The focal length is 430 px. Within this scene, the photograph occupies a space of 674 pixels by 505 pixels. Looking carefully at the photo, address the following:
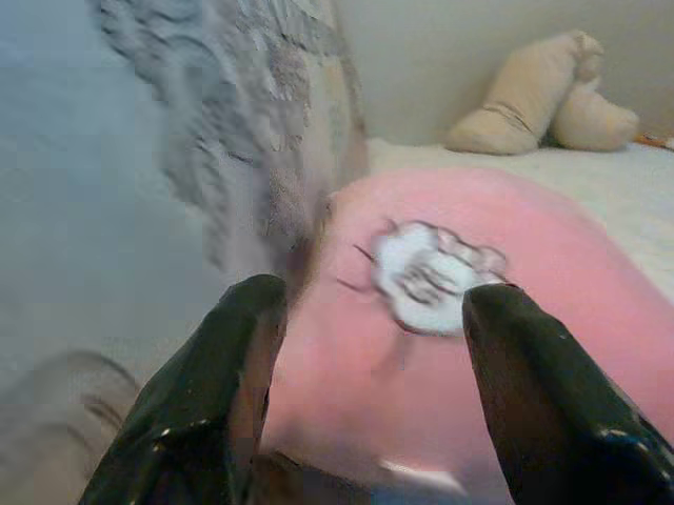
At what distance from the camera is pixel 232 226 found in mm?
204

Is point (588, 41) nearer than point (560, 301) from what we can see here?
No

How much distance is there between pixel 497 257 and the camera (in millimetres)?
245

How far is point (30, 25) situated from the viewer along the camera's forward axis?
110mm

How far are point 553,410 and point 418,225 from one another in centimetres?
21.0

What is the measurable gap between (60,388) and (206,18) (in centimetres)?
18.1

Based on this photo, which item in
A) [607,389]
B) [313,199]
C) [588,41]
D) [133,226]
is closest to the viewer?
[607,389]

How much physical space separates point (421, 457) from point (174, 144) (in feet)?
0.558

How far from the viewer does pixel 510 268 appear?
23.8cm

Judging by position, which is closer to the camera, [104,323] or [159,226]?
[104,323]

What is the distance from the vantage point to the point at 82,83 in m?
0.123

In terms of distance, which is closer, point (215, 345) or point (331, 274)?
point (215, 345)

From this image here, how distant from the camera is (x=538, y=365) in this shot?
0.068 m

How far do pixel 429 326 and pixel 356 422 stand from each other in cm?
5.8

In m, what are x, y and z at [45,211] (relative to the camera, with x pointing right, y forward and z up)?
(-0.074, 0.107, 0.011)

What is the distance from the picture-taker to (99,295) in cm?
11.9

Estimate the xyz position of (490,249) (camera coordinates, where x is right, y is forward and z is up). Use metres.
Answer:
(0.087, 0.250, 0.003)

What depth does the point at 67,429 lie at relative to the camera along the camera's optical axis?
10.5 cm

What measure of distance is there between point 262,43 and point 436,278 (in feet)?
0.675

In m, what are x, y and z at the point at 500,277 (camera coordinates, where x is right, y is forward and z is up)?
(0.086, 0.232, -0.012)

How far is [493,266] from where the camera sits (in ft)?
0.784

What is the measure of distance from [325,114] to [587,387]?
1.765 ft

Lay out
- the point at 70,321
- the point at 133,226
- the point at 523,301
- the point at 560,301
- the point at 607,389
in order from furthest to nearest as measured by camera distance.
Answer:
1. the point at 560,301
2. the point at 133,226
3. the point at 70,321
4. the point at 523,301
5. the point at 607,389
